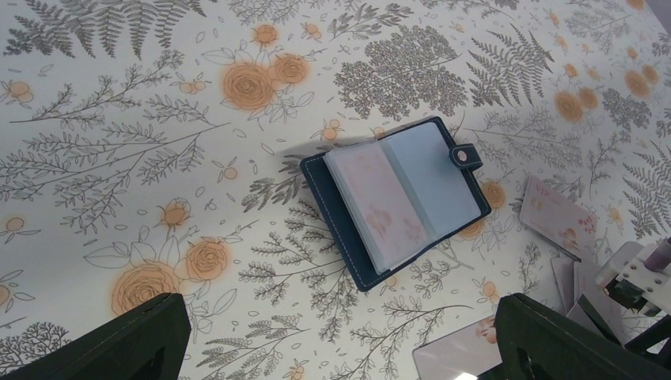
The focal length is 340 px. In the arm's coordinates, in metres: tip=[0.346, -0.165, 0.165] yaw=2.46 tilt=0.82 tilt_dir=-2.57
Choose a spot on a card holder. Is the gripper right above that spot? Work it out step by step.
Card holder: pixel (464, 158)
Where the gripper would land: (274, 310)
Offset right in the picture ≈ 0.156 m
Offset up in the picture ≈ 0.122 m
Picture right, in the arm's axes = (cos(yaw), sin(yaw)) = (cos(2.46), sin(2.46)) = (-0.777, 0.630)
Picture up, in the arm's axes = (-sin(yaw), cos(yaw)) = (-0.630, -0.777)
Move = offset right × picture right + offset up × picture up = 0.156 × (-0.777, 0.630) + 0.122 × (-0.630, -0.777) = (-0.198, 0.003) m
Goal = tip + move = (0.346, -0.165) + (-0.198, 0.003) = (0.148, -0.162) m
Length of the move = √((-0.198)² + 0.003²) = 0.198 m
Lined up (within 0.02 m)? 0.198 ≥ 0.02, so no
